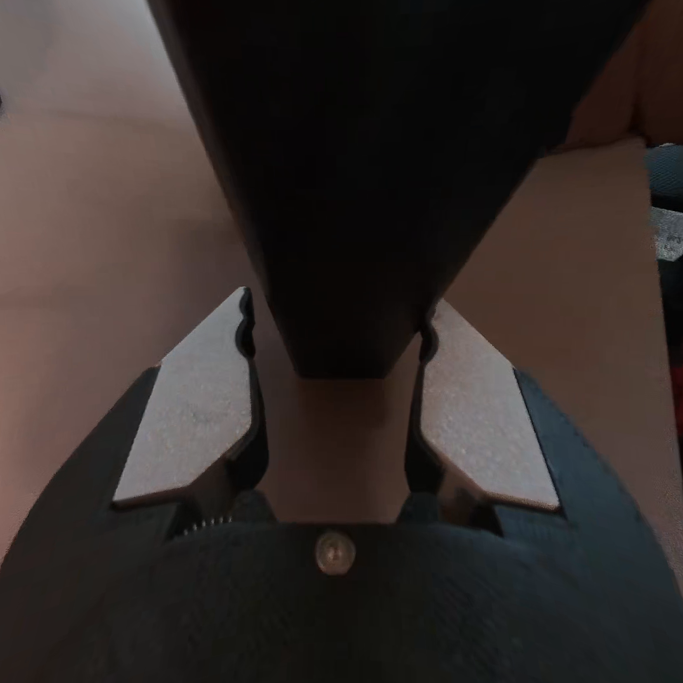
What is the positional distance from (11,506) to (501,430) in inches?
8.16

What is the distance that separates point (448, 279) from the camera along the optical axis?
8.7 cm

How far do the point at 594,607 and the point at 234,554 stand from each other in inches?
2.06

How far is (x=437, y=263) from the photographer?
80 millimetres

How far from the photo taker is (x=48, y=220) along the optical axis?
20.1 centimetres

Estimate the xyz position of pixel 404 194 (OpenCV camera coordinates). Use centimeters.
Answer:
(1.2, -2.8, 6.1)

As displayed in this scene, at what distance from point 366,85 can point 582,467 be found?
78mm

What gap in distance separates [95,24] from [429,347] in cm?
39.4

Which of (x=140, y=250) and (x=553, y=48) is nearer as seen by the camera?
(x=553, y=48)

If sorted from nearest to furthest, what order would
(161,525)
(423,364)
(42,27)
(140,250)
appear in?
(161,525)
(423,364)
(140,250)
(42,27)

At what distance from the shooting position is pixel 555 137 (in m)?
0.220

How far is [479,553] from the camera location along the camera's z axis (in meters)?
0.052

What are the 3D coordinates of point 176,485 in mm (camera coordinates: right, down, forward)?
(-31, 27, 64)

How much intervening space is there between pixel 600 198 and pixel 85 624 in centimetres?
30.4

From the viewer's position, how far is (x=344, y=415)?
0.171 m

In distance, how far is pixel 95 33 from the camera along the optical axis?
0.852 feet

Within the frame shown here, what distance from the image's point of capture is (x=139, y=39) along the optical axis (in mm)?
258

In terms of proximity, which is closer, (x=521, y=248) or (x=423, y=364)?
(x=423, y=364)

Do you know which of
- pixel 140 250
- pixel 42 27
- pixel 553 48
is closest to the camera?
pixel 553 48

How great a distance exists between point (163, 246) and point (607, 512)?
0.226 metres

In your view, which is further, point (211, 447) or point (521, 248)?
point (521, 248)

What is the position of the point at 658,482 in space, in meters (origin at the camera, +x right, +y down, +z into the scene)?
(0.153, 0.067, 0.166)

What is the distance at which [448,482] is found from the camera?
69 millimetres
